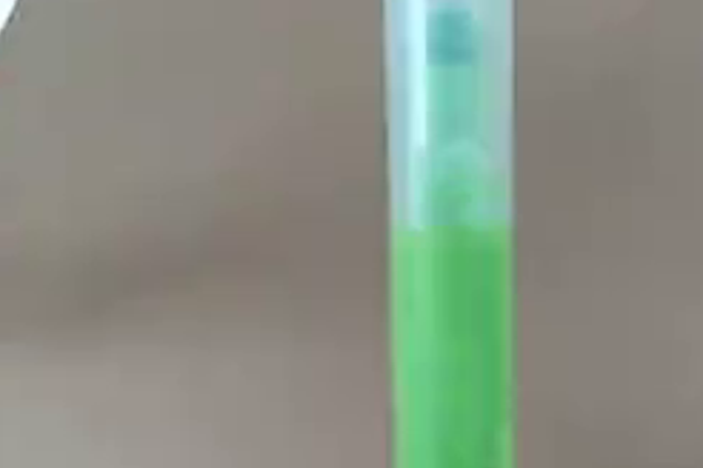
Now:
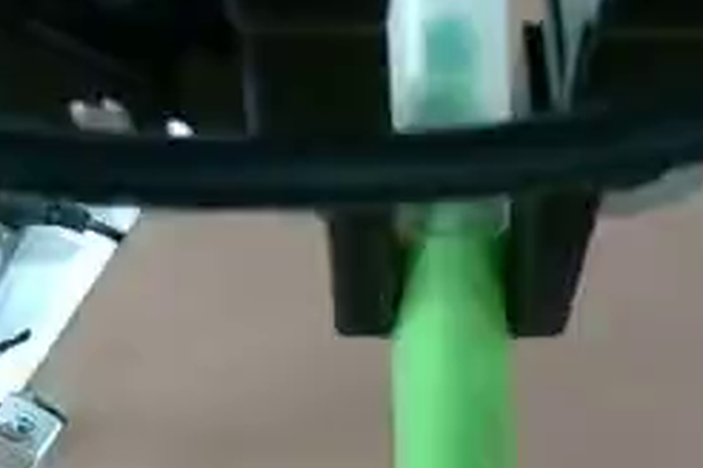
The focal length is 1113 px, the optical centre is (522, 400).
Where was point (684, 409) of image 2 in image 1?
[582, 206]
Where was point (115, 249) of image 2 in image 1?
out of view
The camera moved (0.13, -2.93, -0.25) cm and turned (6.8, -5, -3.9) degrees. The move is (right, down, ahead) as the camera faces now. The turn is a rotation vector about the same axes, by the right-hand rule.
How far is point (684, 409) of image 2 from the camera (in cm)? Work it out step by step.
Match in image 1: (582, 206)
Lens distortion: small
Corrected for the turn = (582, 206) rotated by (-6.8, 5, 3.9) degrees = (687, 347)
Disparity in y = 347 - 409 = -62 px
Pixels from centre = 347 - 400 = -53 px
Depth = (focal length * move down - pixels from centre * move ahead) / disparity = (1113 * (-2.93) - (-53) * (-0.25)) / (-62) = (-3261.09 - 13.25) / (-62) = -3274.34 / (-62) = 52.8 cm
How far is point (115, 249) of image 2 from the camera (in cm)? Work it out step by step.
Match in image 1: out of view, so can't triangulate
Depth by eye ~ 61.5 cm
